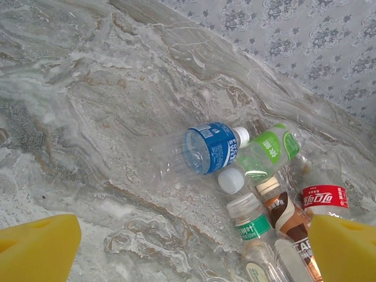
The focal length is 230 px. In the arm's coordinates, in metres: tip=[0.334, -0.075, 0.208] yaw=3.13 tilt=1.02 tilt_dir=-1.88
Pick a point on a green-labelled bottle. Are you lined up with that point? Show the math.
Green-labelled bottle: pixel (270, 150)
Where the gripper would land if lowered straight down: (119, 252)
Offset right in the image: about 0.177 m
Offset up in the image: about 0.131 m
Image right, in the arm's axes = (cos(yaw), sin(yaw)) = (cos(3.13), sin(3.13)) = (-1.000, 0.012)
Image up, in the arm's axes = (-sin(yaw), cos(yaw)) = (-0.012, -1.000)
Move = offset right * image right + offset up * image up = 0.177 * (-1.000, 0.012) + 0.131 * (-0.012, -1.000) = (-0.179, -0.129) m
New position = tip + move = (0.334, -0.075) + (-0.179, -0.129) = (0.155, -0.204) m
Length of the move = sqrt((-0.179)^2 + (-0.129)^2) = 0.221 m
Lined up (within 0.02 m)? 0.221 >= 0.02, so no
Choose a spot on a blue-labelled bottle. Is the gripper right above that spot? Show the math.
Blue-labelled bottle: pixel (205, 150)
Where the gripper would land if lowered straight down: (119, 252)
Offset right in the image: about 0.075 m
Offset up in the image: about 0.110 m
Image right, in the arm's axes = (cos(yaw), sin(yaw)) = (cos(3.13), sin(3.13)) = (-1.000, 0.012)
Image up, in the arm's axes = (-sin(yaw), cos(yaw)) = (-0.012, -1.000)
Move = offset right * image right + offset up * image up = 0.075 * (-1.000, 0.012) + 0.110 * (-0.012, -1.000) = (-0.076, -0.109) m
New position = tip + move = (0.334, -0.075) + (-0.076, -0.109) = (0.258, -0.184) m
Length of the move = sqrt((-0.076)^2 + (-0.109)^2) = 0.133 m
Lined up (within 0.02 m)? 0.133 >= 0.02, so no
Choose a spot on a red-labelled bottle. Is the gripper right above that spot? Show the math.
Red-labelled bottle: pixel (324, 197)
Where the gripper would land if lowered straight down: (119, 252)
Offset right in the image: about 0.277 m
Offset up in the image: about 0.078 m
Image right, in the arm's axes = (cos(yaw), sin(yaw)) = (cos(3.13), sin(3.13)) = (-1.000, 0.012)
Image up, in the arm's axes = (-sin(yaw), cos(yaw)) = (-0.012, -1.000)
Move = offset right * image right + offset up * image up = 0.277 * (-1.000, 0.012) + 0.078 * (-0.012, -1.000) = (-0.278, -0.075) m
New position = tip + move = (0.334, -0.075) + (-0.278, -0.075) = (0.056, -0.150) m
Length of the move = sqrt((-0.278)^2 + (-0.075)^2) = 0.288 m
Lined up (within 0.02 m)? 0.288 >= 0.02, so no
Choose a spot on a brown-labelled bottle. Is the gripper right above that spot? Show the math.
Brown-labelled bottle: pixel (279, 208)
Where the gripper would land if lowered straight down: (119, 252)
Offset right in the image: about 0.203 m
Offset up in the image: about 0.059 m
Image right, in the arm's axes = (cos(yaw), sin(yaw)) = (cos(3.13), sin(3.13)) = (-1.000, 0.012)
Image up, in the arm's axes = (-sin(yaw), cos(yaw)) = (-0.012, -1.000)
Move = offset right * image right + offset up * image up = 0.203 * (-1.000, 0.012) + 0.059 * (-0.012, -1.000) = (-0.204, -0.057) m
New position = tip + move = (0.334, -0.075) + (-0.204, -0.057) = (0.130, -0.132) m
Length of the move = sqrt((-0.204)^2 + (-0.057)^2) = 0.212 m
Lined up (within 0.02 m)? 0.212 >= 0.02, so no
